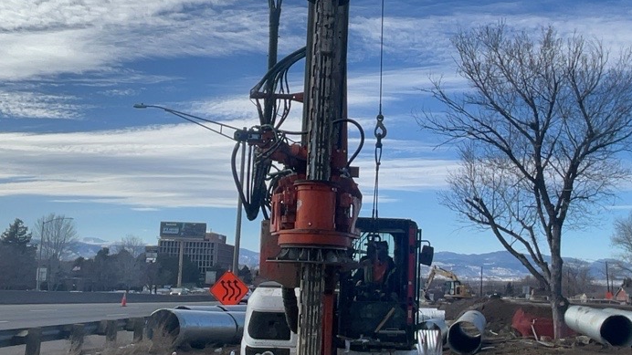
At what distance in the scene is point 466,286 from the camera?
47520mm

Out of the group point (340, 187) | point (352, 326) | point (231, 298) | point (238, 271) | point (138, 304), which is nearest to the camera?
point (340, 187)

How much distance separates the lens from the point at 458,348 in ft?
73.0

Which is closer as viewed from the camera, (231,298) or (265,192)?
(265,192)

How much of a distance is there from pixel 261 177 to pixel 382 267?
2.53 meters

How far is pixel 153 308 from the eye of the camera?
4651 centimetres

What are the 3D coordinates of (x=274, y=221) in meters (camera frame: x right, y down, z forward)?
(-0.41, 0.44, 7.78)

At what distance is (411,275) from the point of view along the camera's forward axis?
1038cm

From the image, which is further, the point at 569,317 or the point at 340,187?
the point at 569,317

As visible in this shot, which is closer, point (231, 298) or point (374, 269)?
point (374, 269)

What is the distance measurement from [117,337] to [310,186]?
46.0 feet

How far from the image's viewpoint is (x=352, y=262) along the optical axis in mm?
7744

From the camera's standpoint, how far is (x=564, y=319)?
25.6 m

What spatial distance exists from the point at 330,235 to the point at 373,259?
2.93 metres

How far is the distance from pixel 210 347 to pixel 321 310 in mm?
12796

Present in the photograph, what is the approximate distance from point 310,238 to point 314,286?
21.1 inches

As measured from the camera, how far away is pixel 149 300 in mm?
54396

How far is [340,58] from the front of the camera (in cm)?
800

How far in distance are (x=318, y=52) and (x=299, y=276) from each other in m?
2.25

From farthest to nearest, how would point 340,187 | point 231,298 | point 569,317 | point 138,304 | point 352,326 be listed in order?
point 138,304, point 569,317, point 231,298, point 352,326, point 340,187

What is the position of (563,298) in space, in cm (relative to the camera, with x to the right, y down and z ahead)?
(856, 421, 2612)

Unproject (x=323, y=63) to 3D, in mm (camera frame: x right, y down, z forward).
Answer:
(87, -1144, 7814)

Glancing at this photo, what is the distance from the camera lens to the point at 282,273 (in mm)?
7702
